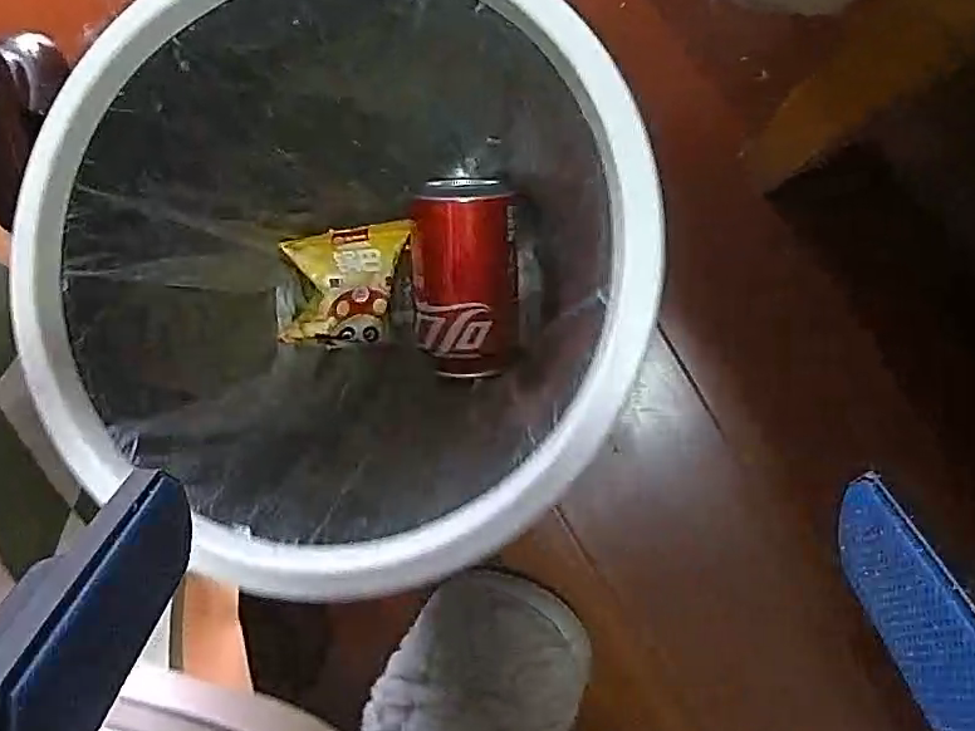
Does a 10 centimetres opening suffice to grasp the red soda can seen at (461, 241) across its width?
yes
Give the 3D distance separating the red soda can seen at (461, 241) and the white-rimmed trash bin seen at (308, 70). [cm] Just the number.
14.3
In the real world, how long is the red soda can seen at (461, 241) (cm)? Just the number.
11.6
